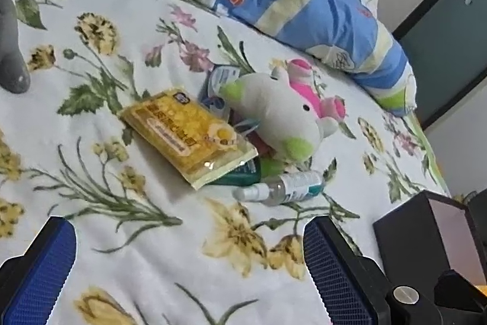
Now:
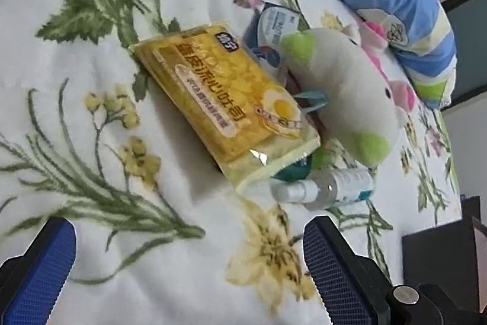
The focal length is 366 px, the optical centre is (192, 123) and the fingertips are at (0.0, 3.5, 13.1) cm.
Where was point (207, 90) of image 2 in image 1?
[169, 130]
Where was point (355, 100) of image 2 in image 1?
[278, 118]
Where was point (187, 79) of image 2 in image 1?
[155, 126]
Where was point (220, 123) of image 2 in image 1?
[179, 149]
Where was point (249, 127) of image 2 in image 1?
[199, 149]
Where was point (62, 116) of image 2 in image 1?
[80, 158]
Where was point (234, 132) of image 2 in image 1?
[189, 153]
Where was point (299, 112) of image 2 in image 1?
[236, 134]
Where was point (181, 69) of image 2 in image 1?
[151, 121]
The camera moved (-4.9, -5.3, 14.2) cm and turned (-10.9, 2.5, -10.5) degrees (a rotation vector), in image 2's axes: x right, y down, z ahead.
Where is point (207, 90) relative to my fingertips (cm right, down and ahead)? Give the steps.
Same point in image 1: (169, 130)
Lens distortion: small
Corrected for the turn = (169, 130) rotated by (10.9, -2.5, 10.5) degrees = (158, 54)
Parallax in x = 158 - 207 = -49 px
Pixels from centre = 158 - 192 = -34 px
Depth = (focal length · move right - pixels from centre · move ahead) / parallax = (366 · (-4.9) - (-34) · 14.2) / (-49) = (-1793.4 - (-482.8)) / (-49) = -1310.6 / (-49) = 26.7 cm
Right of the camera = (x - centre x) · depth / focal length = (207 - 192) · 26.7 / 366 = 1.1 cm
Down from the camera = (y - centre y) · depth / focal length = (90 - 123) · 26.7 / 366 = -2.4 cm
Offset = (right, down, depth) - fingertips = (1.1, -2.4, 26.7) - (0.0, 3.5, 13.1) = (1.1, -5.9, 13.6) cm
Between the fingers? no
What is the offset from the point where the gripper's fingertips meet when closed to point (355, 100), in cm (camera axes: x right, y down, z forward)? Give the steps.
Same point in image 1: (278, 118)
Lens distortion: too large to triangulate
Depth ≈ 29.8 cm
Right of the camera ≈ 14.3 cm
Down from the camera ≈ -2.0 cm
Offset = (right, down, depth) - fingertips = (14.3, -2.0, 29.8) - (0.0, 3.5, 13.1) = (14.3, -5.5, 16.7) cm
Between the fingers? no
